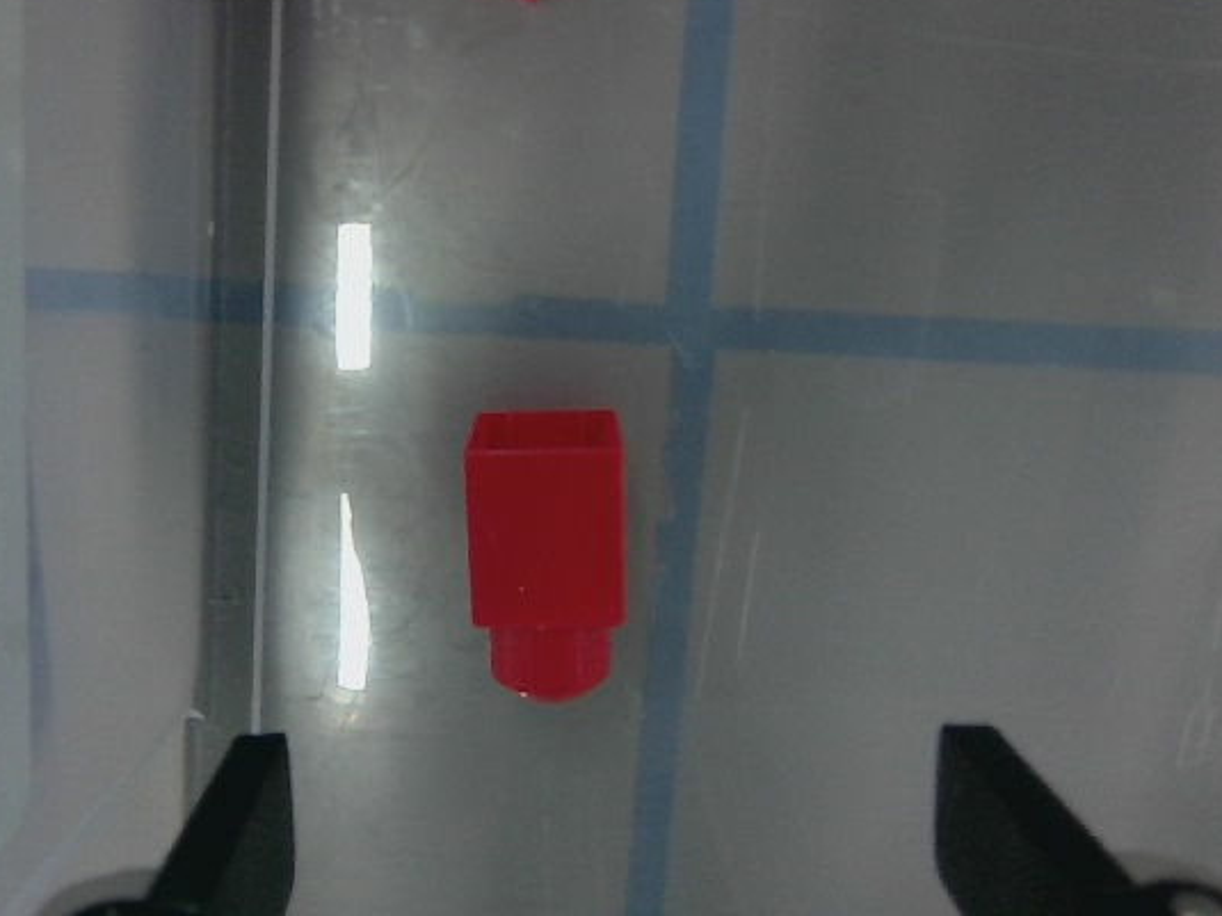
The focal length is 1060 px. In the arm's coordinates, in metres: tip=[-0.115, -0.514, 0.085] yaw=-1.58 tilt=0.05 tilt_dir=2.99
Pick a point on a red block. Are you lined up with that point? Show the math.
Red block: at (547, 551)
Spot straight below the gripper: (591, 623)
Gap right in the image ≈ -0.008 m
Gap up in the image ≈ 0.015 m
Image right, in the arm's axes = (cos(yaw), sin(yaw)) = (cos(-1.58), sin(-1.58)) = (-0.009, -1.000)
Image up, in the arm's axes = (-sin(yaw), cos(yaw)) = (1.000, -0.009)
Move = gap right × image right + gap up × image up = -0.008 × (-0.009, -1.000) + 0.015 × (1.000, -0.009) = (0.015, 0.008) m
Goal = tip + move = (-0.115, -0.514) + (0.015, 0.008) = (-0.100, -0.506) m
Length of the move = √(0.015² + 0.008²) = 0.017 m
Lined up (within 0.02 m)? 0.017 < 0.02, so yes
